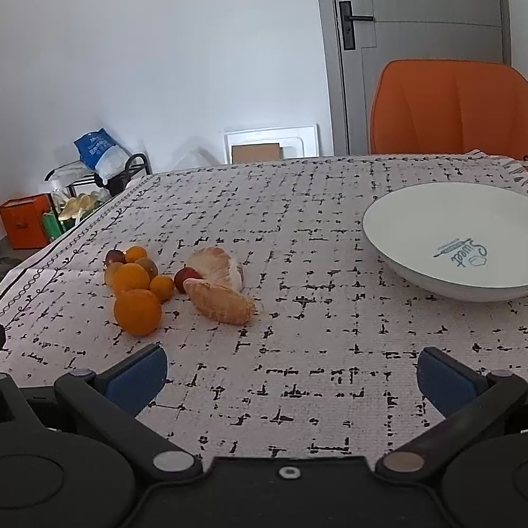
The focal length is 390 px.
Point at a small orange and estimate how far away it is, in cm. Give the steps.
Pixel: (137, 310)
Opposite edges: (137, 289), (137, 336)
Apparent size = 336 - 289 = 47 px
Real size ≈ 3.8 cm
Distance from the camera = focal length × real size / apparent size = 390 × 3.8 / 47 = 31.5 cm
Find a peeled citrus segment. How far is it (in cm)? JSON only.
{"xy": [219, 303], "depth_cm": 30.6}
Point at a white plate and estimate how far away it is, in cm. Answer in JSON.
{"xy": [463, 241], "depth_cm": 37.3}
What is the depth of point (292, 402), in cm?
23.9
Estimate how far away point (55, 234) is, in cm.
210.6
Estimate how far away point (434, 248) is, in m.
0.368
